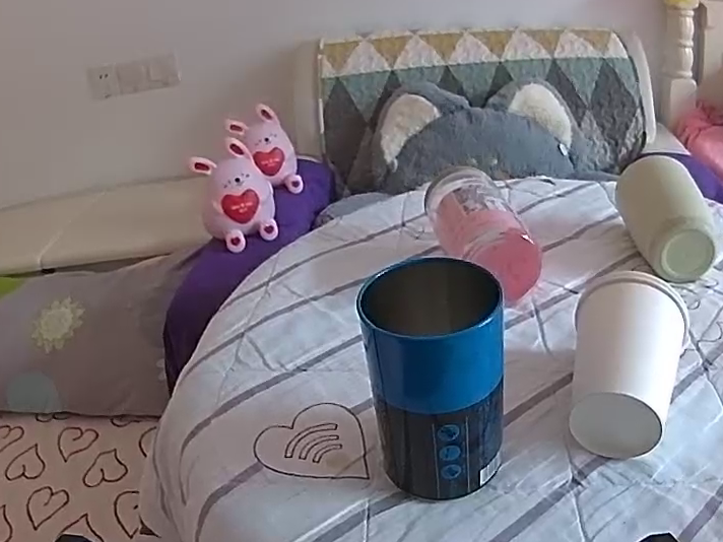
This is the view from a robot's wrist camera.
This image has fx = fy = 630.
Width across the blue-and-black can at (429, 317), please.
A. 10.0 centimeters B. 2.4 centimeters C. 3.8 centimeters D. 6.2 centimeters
D. 6.2 centimeters

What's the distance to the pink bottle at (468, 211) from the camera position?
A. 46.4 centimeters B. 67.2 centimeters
A. 46.4 centimeters

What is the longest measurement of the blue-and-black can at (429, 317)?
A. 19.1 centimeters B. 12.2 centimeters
B. 12.2 centimeters

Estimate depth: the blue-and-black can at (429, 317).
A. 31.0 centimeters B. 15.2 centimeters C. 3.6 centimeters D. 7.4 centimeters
A. 31.0 centimeters

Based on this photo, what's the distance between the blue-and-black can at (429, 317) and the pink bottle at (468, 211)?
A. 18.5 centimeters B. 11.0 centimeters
A. 18.5 centimeters

